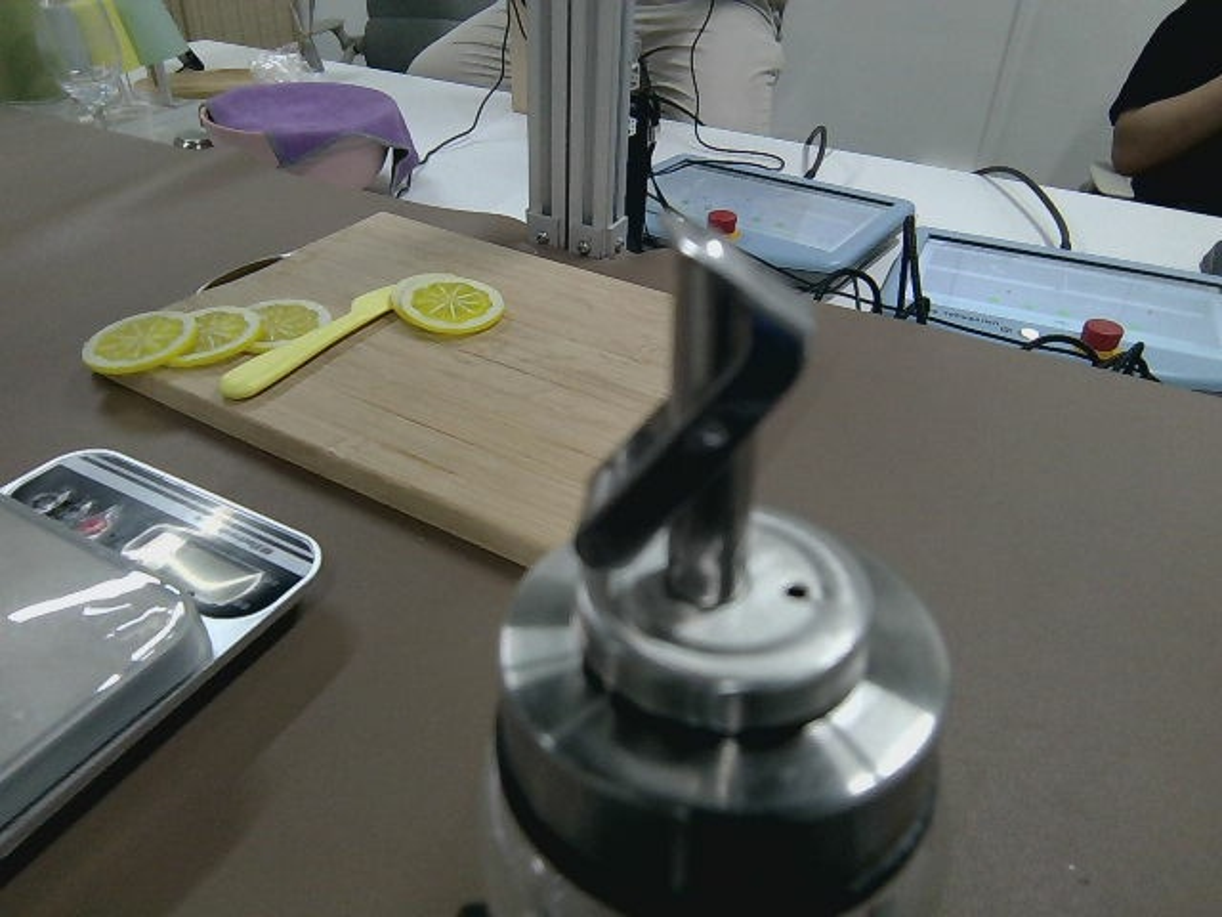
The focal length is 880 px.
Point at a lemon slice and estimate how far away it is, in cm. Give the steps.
Position in the image: (443, 304)
Edge pixels: (393, 298), (504, 310)
Size in the image = √((504 − 393)² + (310 − 298)²) = 112 px
Real size ≈ 6.3 cm
Depth = focal length × real size ÷ size in the image = 880 × 6.3 ÷ 112 = 49.5 cm
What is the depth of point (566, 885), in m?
0.175
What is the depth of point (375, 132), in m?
0.912
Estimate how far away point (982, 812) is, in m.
0.285
